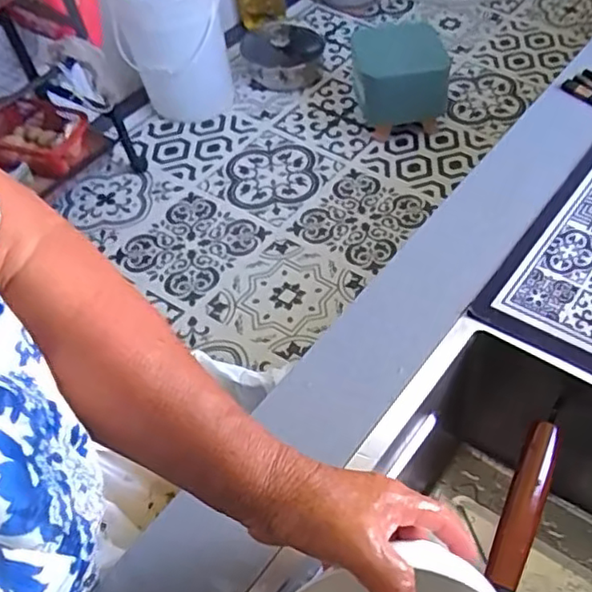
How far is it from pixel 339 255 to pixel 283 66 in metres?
0.836

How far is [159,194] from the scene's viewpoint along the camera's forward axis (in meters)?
2.037

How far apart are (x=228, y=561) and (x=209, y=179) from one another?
63.77 inches

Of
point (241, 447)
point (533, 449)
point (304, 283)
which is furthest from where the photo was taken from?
point (304, 283)

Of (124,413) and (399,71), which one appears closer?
(124,413)

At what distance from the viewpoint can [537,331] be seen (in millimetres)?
543

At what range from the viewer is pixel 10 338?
319 mm

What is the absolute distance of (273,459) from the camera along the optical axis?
34.4cm

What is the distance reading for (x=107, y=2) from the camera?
2112mm

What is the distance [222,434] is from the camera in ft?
1.124

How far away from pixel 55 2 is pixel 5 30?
0.805ft

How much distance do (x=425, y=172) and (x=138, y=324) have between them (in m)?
1.750

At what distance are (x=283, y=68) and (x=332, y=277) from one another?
896 millimetres

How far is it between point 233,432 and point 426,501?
0.123 m

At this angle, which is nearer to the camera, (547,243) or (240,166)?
(547,243)

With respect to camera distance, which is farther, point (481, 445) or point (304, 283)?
point (304, 283)

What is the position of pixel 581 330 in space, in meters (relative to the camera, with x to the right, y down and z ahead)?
(0.256, 0.030, 0.537)

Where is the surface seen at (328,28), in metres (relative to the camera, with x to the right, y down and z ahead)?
(0.146, -1.000, 2.600)

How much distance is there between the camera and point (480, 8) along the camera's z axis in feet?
8.556

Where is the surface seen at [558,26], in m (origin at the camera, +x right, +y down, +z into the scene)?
(1.028, -1.035, 2.486)

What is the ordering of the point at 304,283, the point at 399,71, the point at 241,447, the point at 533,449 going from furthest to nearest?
the point at 399,71, the point at 304,283, the point at 533,449, the point at 241,447

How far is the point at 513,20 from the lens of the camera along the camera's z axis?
2.553 m

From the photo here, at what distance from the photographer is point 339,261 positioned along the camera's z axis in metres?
1.778
